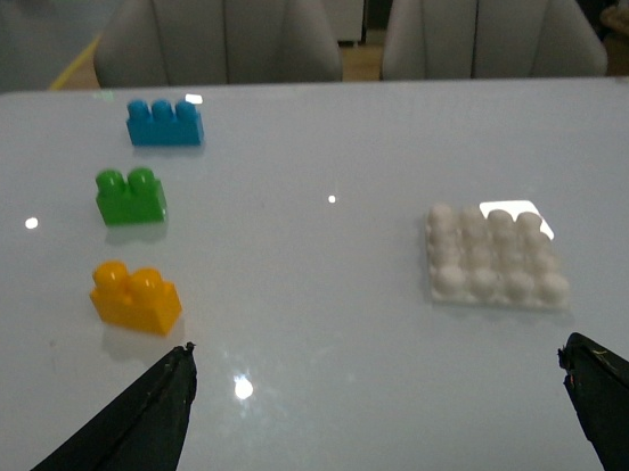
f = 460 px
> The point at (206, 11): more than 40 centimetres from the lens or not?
yes
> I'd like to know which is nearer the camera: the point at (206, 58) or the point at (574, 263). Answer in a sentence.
That's the point at (574, 263).
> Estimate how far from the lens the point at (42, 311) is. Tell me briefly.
Roughly 41.6 centimetres.
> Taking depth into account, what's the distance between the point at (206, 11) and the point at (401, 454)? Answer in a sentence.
It comes to 85.5 centimetres.
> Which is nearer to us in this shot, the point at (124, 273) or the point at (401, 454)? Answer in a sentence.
I'd say the point at (401, 454).
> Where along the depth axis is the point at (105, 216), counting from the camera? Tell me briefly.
Looks like 49.7 centimetres.
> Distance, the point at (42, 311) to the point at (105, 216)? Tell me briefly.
Straight line: 12.3 centimetres.
